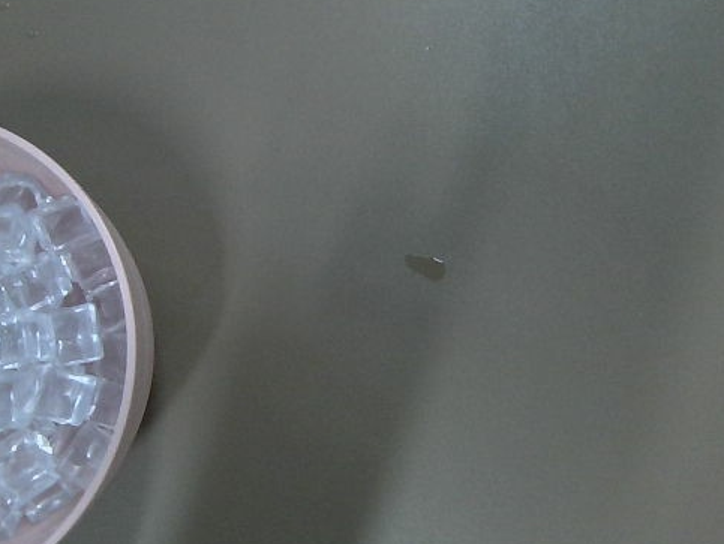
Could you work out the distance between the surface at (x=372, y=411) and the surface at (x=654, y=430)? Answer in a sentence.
I'd say 140 mm.
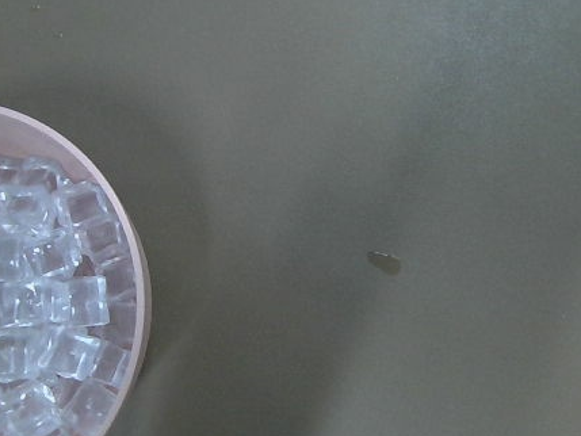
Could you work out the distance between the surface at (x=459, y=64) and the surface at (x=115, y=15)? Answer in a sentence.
I'd say 223 mm.
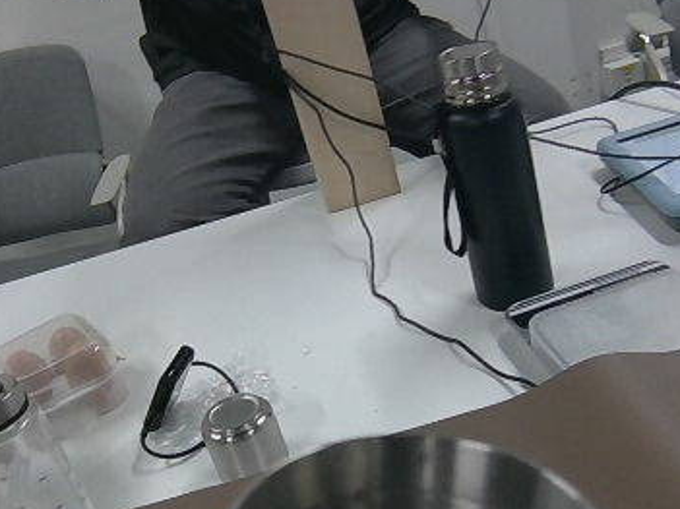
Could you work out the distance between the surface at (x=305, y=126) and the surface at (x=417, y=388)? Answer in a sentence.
I'd say 428 mm.
